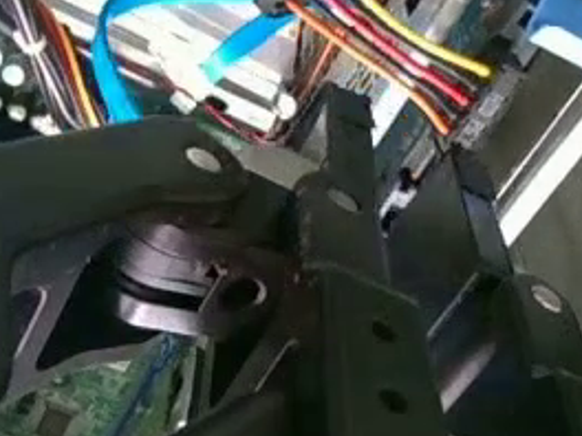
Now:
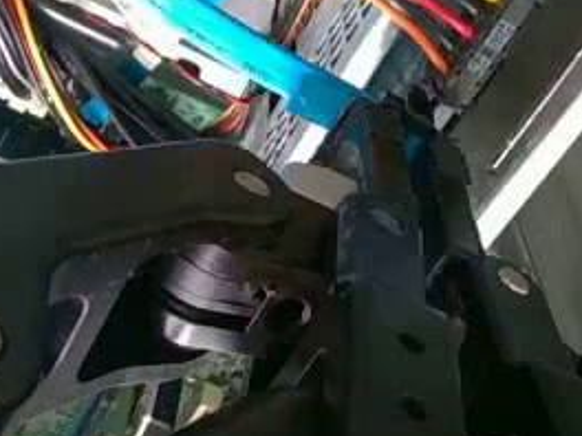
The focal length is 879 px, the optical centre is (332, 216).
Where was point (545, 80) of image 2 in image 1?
[531, 136]
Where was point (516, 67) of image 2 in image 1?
[507, 125]
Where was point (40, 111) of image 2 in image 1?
hidden
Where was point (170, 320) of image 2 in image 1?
moved
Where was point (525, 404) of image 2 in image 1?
on the gripper
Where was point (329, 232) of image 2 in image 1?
moved
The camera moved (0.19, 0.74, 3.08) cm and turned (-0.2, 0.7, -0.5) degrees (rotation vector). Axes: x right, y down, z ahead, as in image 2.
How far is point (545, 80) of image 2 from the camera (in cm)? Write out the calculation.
In image 1: (531, 136)
Lens distortion: small
Without the rotation = (531, 136) rotated by (0.2, -0.7, 0.5) degrees = (521, 135)
Shift in y = 135 − 80 = 55 px
Pixels from centre = 135 − 216 = -81 px
Depth = (focal length × move down − pixels from centre × move ahead) / shift = (879 × 0.74 − (-81) × 3.08) / 55 = (650.46 − (-249.48)) / 55 = 899.94 / 55 = 16.4 cm
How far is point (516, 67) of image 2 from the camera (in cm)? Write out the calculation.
In image 1: (507, 125)
Lens distortion: small
Without the rotation = (507, 125) rotated by (0.2, -0.7, 0.5) degrees = (497, 124)
Shift in y = 124 − 67 = 57 px
Pixels from centre = 124 − 216 = -92 px
Depth = (focal length × move down − pixels from centre × move ahead) / shift = (879 × 0.74 − (-92) × 3.08) / 57 = (650.46 − (-283.36)) / 57 = 933.82 / 57 = 16.4 cm
